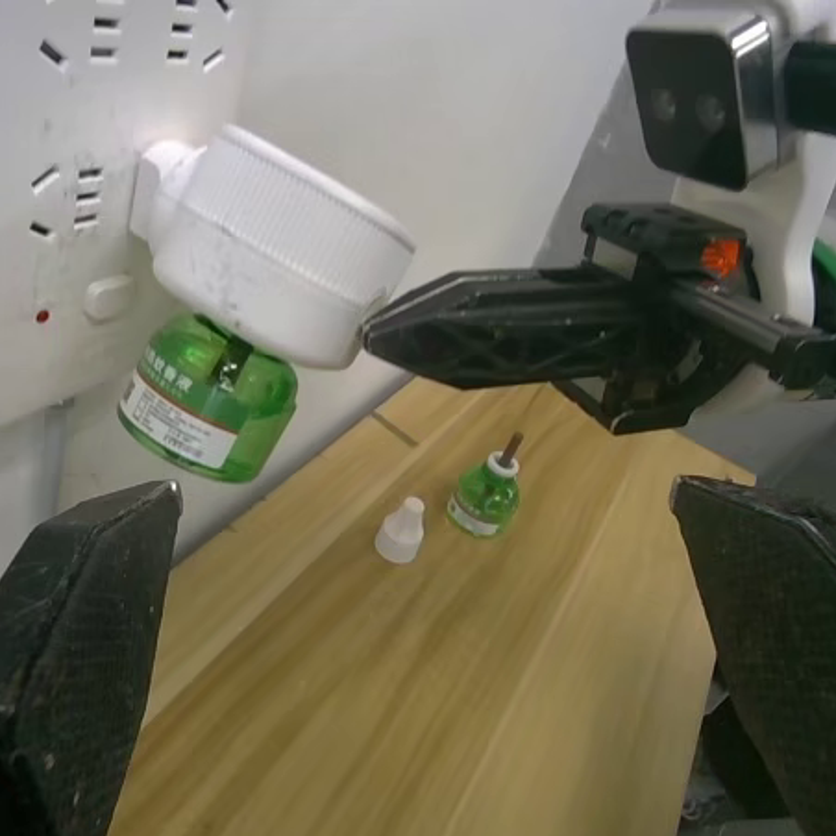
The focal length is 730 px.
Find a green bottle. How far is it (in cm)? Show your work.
Position in the image: (208, 402)
Opposite edges: (142, 363), (278, 441)
Size in the image = √((278 - 142)² + (441 - 363)²) = 157 px
Real size ≈ 4.3 cm
Distance from the camera = focal length × real size / size in the image = 730 × 4.3 / 157 = 20.0 cm
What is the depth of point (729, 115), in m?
0.17
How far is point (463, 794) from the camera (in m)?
0.35
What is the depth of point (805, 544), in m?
0.08
